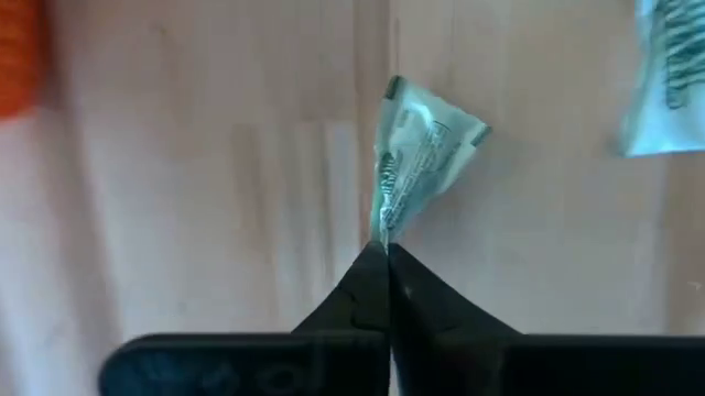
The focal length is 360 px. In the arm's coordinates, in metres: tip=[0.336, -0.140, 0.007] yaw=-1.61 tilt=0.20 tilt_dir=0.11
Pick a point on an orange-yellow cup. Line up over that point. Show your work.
Orange-yellow cup: pixel (23, 95)
Spot straight below the gripper: (387, 257)
Gap right in the image ≈ -0.109 m
Gap up in the image ≈ 0.052 m
Image right, in the arm's axes = (cos(yaw), sin(yaw)) = (cos(-1.61), sin(-1.61)) = (-0.039, -0.999)
Image up, in the arm's axes = (-sin(yaw), cos(yaw)) = (0.999, -0.039)
Move = gap right × image right + gap up × image up = -0.109 × (-0.039, -0.999) + 0.052 × (0.999, -0.039) = (0.056, 0.107) m
Goal = tip + move = (0.336, -0.140) + (0.056, 0.107) = (0.392, -0.033) m
Distance to move = √(0.056² + 0.107²) = 0.121 m
Lined up to begin with (within 0.02 m)? 0.121 ≥ 0.02, so no
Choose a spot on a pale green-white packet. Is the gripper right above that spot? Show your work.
Pale green-white packet: pixel (424, 175)
Spot straight below the gripper: (387, 257)
Gap right in the image ≈ 0.010 m
Gap up in the image ≈ 0.026 m
Image right, in the arm's axes = (cos(yaw), sin(yaw)) = (cos(-1.61), sin(-1.61)) = (-0.039, -0.999)
Image up, in the arm's axes = (-sin(yaw), cos(yaw)) = (0.999, -0.039)
Move = gap right × image right + gap up × image up = 0.010 × (-0.039, -0.999) + 0.026 × (0.999, -0.039) = (0.026, -0.011) m
Goal = tip + move = (0.336, -0.140) + (0.026, -0.011) = (0.362, -0.151) m
Distance to move = √(0.026² + (-0.011)²) = 0.028 m
Lined up (within 0.02 m)? 0.028 ≥ 0.02, so no
